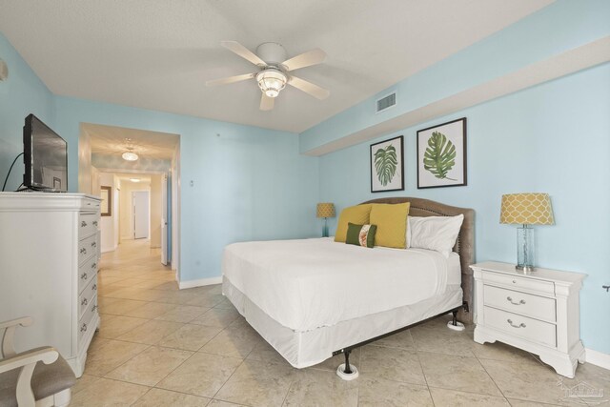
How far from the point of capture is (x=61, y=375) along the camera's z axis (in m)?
1.14

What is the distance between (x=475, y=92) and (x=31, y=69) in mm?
4455

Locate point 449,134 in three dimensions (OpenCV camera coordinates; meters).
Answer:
(1.67, -0.79, 3.10)

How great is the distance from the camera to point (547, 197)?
214cm

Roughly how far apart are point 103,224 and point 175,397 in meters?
8.21

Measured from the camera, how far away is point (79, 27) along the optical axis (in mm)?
2162

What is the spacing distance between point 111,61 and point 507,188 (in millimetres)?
4083

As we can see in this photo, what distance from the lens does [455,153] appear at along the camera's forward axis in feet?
10.0

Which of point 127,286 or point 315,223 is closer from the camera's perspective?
point 127,286

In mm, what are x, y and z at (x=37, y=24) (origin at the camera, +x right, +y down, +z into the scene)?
(-2115, -1417, 2121)

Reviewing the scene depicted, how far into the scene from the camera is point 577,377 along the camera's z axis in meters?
1.87

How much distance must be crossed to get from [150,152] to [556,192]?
6430 millimetres

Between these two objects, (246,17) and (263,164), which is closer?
(246,17)

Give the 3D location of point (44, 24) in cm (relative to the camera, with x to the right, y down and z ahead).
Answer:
(-206, -142, 212)

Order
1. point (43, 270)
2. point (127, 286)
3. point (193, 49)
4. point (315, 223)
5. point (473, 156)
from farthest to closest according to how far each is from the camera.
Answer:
point (315, 223) > point (127, 286) > point (473, 156) > point (193, 49) > point (43, 270)

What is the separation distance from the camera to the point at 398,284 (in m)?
2.18

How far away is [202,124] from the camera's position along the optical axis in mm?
4402

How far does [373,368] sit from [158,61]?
3.35m

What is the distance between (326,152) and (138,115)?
3.12 m

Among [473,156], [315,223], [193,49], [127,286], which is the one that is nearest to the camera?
[193,49]

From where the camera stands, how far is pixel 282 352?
1878mm

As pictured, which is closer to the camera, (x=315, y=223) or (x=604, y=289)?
(x=604, y=289)

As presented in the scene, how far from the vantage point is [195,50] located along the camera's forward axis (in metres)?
2.47
